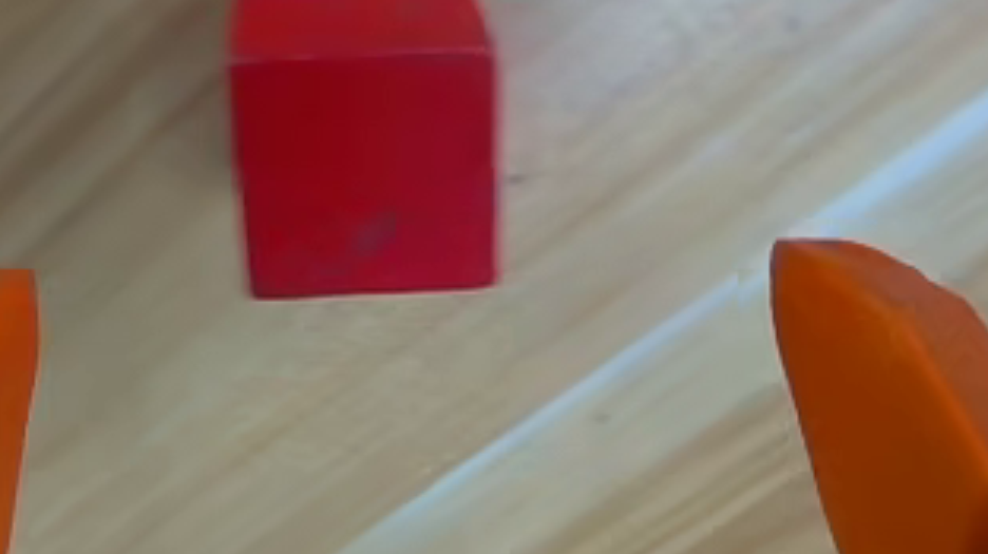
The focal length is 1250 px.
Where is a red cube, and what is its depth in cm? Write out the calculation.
Location: (365, 134)
Edge pixels: (232, 141), (498, 130)
Span in the image = sqrt((498 - 232)^2 + (141 - 130)^2) = 266 px
Real span: about 3.9 cm
Depth = focal length * real span / span in the image = 1250 * 3.9 / 266 = 18.3 cm
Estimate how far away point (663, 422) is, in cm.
25.8
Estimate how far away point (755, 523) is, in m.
0.271
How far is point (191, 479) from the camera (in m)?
0.263
